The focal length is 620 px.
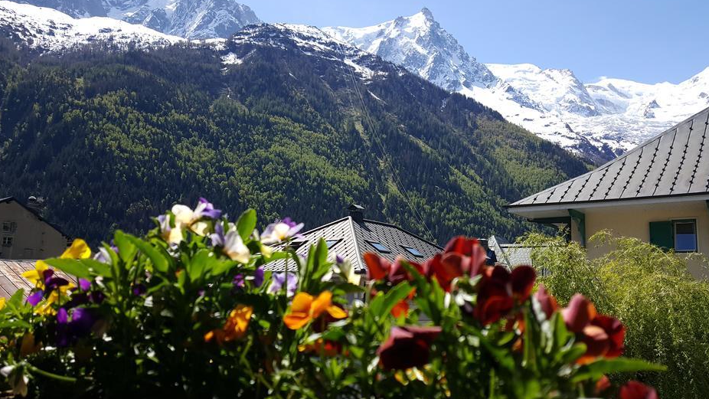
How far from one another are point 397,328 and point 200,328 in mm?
551

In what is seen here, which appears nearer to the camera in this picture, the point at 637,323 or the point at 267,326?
the point at 267,326

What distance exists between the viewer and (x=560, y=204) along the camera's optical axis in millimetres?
12484

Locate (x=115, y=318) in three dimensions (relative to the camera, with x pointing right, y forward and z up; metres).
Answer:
(-0.56, 1.47, -0.28)

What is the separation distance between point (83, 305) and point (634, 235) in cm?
1213

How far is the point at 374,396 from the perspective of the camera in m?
1.19

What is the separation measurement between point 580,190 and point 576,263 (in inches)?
193

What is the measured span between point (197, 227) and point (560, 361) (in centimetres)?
96

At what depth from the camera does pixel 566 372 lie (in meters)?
0.96

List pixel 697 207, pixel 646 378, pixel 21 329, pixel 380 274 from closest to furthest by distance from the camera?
pixel 380 274 → pixel 21 329 → pixel 646 378 → pixel 697 207

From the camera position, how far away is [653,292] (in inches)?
300

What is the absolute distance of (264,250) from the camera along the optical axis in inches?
61.9

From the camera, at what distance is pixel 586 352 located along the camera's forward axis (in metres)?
1.02

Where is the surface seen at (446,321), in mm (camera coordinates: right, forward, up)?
(164, 1102, -216)

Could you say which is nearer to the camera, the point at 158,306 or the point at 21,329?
the point at 158,306

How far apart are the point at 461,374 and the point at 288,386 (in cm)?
37

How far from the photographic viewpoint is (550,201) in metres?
12.6

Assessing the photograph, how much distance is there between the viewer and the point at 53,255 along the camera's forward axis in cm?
4689

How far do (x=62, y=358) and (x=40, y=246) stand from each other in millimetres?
52956

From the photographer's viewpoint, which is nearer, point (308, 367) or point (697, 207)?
point (308, 367)

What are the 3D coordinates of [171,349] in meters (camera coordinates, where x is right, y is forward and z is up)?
(-0.43, 1.45, -0.35)

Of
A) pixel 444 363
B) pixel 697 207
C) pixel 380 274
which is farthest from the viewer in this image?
pixel 697 207

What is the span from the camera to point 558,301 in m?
7.78
